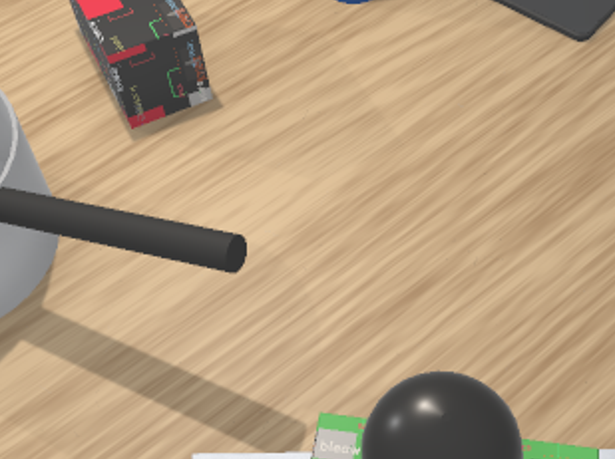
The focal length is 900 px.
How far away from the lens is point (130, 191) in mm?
681

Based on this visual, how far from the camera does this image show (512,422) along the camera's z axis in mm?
278

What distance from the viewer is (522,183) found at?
0.661m

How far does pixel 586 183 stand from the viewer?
0.657 metres
